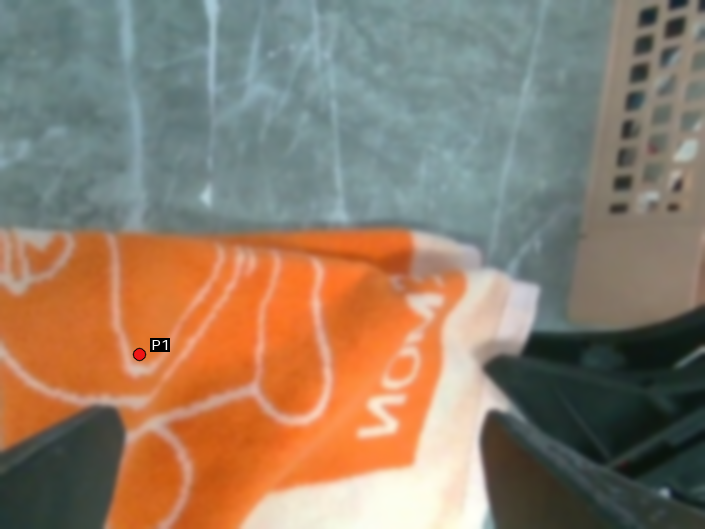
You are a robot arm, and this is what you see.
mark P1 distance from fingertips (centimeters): 12.7
